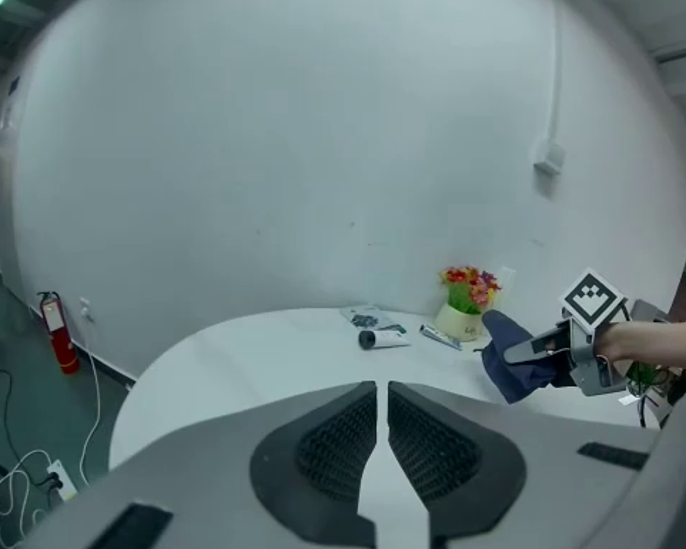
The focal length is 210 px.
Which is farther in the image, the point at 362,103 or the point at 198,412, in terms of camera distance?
the point at 362,103

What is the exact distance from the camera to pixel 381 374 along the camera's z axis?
35.9cm

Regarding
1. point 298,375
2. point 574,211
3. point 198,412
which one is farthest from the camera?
point 574,211

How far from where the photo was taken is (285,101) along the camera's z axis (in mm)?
475

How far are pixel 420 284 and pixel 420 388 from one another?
1.705 ft

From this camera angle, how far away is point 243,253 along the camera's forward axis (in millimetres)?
597

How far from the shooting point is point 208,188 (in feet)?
1.82

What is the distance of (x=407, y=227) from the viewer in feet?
1.77

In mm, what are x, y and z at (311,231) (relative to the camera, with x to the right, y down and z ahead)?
(-84, -112, 564)

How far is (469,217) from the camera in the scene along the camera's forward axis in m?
0.51

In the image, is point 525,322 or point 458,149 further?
point 525,322

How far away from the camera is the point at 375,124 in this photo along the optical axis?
47.4cm

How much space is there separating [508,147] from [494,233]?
0.843ft

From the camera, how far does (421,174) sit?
49.8cm

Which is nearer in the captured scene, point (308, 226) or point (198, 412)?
point (198, 412)

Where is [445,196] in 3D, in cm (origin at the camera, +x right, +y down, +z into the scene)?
(26.5, -21.1, 50.6)

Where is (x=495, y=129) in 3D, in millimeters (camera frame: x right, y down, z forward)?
(404, -413, 434)

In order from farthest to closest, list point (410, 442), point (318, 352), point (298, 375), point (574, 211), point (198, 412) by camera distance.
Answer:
point (574, 211)
point (318, 352)
point (298, 375)
point (198, 412)
point (410, 442)

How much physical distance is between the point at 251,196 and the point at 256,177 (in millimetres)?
50

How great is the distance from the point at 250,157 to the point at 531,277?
0.92 meters

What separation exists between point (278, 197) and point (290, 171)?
0.07m

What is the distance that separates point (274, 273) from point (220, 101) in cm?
51.4

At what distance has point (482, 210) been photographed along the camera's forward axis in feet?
1.65
